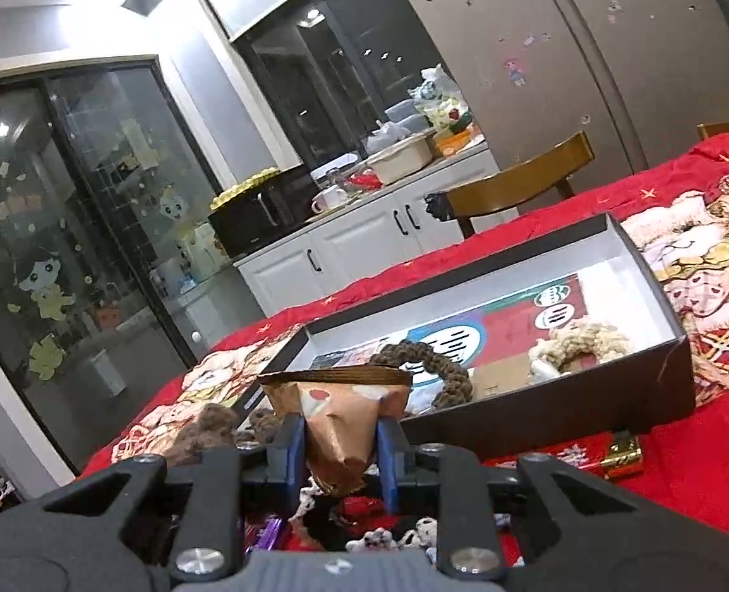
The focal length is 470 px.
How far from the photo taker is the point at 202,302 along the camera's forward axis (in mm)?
2263

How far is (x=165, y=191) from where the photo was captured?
2.221m

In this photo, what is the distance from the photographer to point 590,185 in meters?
1.269

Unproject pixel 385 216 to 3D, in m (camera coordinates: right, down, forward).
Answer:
(0.088, -0.329, 1.929)

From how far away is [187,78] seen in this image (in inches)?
93.53

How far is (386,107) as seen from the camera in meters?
2.194

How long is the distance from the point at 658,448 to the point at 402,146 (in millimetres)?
1822

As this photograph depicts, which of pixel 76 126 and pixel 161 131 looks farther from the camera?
pixel 161 131

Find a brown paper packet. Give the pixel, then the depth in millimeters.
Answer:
(338, 416), 132 millimeters

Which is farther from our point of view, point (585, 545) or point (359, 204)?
point (359, 204)

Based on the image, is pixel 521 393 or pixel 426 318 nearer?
pixel 521 393

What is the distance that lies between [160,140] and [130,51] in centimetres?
57.6

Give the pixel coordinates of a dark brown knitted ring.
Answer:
[433, 362]

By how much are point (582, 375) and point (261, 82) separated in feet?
8.412

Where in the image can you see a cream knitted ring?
(578, 347)

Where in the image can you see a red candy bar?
(572, 454)

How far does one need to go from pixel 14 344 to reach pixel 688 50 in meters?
2.393

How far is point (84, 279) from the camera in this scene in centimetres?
168.9

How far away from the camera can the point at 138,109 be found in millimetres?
2188

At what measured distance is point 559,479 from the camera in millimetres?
79

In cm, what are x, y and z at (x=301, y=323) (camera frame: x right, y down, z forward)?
(-9.1, 3.9, 67.6)
